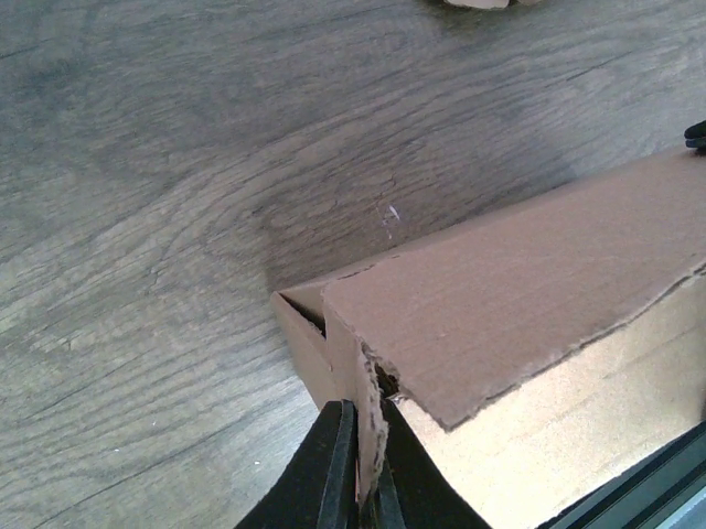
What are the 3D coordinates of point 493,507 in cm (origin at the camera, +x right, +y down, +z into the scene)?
(3.7, 6.5, 11.7)

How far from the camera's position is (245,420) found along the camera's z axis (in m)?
0.275

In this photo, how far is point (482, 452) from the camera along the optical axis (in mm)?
113

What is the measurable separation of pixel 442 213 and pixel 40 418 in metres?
0.285

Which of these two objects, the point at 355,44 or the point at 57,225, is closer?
the point at 57,225

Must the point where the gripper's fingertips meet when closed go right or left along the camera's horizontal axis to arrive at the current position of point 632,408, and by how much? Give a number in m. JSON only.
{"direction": "right", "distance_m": 0.082}

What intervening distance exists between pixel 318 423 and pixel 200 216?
22.3cm

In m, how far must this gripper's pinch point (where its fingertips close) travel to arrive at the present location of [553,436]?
0.060

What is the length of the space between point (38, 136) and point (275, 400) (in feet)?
0.703

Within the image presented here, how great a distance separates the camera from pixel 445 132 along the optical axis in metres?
0.320

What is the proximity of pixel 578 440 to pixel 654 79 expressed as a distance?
384 millimetres

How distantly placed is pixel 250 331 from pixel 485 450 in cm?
19.4

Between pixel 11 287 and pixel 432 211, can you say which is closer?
pixel 11 287

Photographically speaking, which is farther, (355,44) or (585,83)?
(585,83)

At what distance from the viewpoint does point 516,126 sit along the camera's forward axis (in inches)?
13.21

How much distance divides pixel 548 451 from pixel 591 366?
0.027 m

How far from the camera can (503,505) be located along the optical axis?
11.8 cm

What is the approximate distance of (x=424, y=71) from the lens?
1.041 ft

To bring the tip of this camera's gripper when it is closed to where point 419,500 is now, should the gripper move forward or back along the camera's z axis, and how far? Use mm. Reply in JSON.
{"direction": "back", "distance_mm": 41}

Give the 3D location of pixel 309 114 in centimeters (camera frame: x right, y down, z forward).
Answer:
(-3.3, -10.5, 29.4)

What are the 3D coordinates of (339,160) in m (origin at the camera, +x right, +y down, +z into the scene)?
(-0.013, -0.074, 0.298)

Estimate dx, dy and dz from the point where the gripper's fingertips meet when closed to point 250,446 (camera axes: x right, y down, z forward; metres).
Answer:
(-0.069, 0.080, 0.180)

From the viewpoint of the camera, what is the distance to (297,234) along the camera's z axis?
11.35 inches

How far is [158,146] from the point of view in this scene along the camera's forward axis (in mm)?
268

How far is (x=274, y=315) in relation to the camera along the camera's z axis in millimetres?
282

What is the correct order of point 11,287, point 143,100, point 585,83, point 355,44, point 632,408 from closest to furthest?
point 632,408, point 11,287, point 143,100, point 355,44, point 585,83

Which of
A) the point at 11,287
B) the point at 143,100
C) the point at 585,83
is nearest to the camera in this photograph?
the point at 11,287
